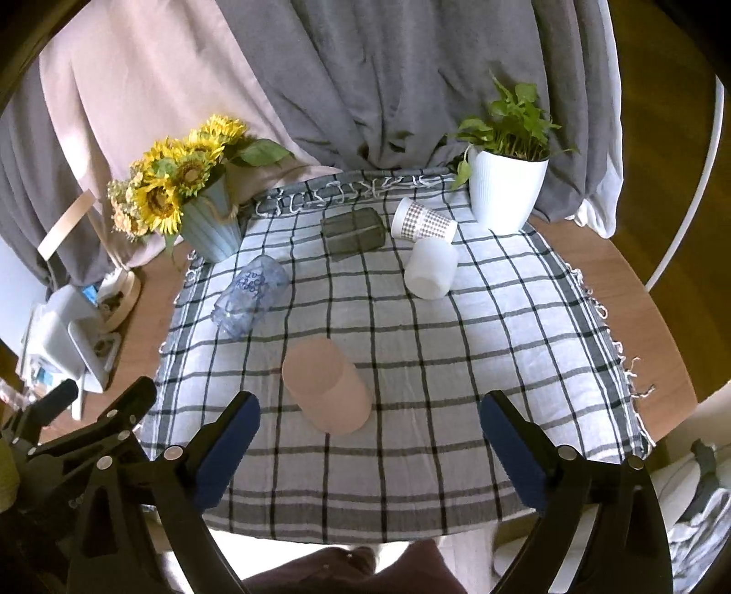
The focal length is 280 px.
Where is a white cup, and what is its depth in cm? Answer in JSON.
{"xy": [430, 273], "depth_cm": 34.4}
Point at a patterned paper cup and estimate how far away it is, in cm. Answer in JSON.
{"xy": [415, 223], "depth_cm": 41.2}
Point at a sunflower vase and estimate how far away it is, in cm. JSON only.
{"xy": [209, 227], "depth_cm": 43.4}
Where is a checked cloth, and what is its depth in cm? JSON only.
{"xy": [516, 326], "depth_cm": 34.0}
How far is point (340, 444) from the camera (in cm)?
28.3
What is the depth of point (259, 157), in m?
0.420
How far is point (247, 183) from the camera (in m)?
0.517
